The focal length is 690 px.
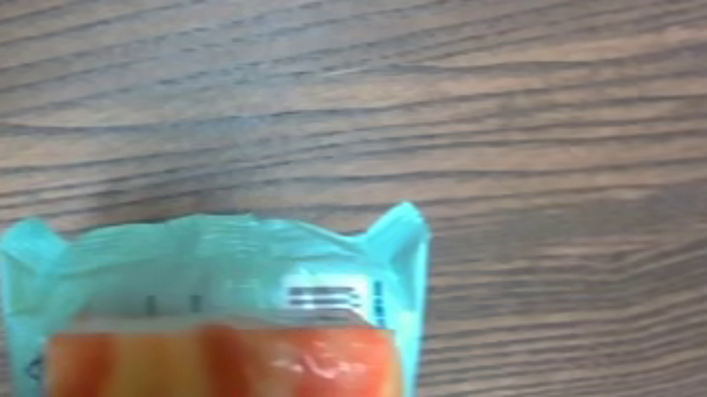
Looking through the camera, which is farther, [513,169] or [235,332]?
[513,169]

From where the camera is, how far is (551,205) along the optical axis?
24.7 centimetres

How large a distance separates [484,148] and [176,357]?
16.7 cm

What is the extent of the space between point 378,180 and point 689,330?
0.122m

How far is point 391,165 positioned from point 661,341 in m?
0.114

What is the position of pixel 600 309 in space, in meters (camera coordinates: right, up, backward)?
(0.083, -0.039, -0.251)

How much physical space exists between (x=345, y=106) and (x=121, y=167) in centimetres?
7.5

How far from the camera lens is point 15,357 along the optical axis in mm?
111

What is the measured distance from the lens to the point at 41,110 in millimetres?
206

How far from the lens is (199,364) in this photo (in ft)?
0.305

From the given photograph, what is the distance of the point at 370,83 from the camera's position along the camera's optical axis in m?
0.232

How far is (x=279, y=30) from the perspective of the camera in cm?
22.5

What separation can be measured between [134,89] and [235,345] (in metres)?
0.141

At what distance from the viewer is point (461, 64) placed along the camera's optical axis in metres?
0.239

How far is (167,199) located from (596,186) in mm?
145

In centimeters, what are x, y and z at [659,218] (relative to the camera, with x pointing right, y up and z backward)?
(10.3, -0.8, -25.6)

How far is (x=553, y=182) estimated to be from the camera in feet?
0.810

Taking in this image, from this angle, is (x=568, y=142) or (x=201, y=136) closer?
(x=201, y=136)

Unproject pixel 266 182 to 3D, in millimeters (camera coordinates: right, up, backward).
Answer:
(-29, 5, -223)

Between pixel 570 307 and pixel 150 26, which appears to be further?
pixel 570 307

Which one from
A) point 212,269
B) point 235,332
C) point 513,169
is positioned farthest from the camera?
point 513,169

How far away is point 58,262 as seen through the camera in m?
0.121

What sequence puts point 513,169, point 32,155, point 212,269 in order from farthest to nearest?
point 513,169 > point 32,155 > point 212,269
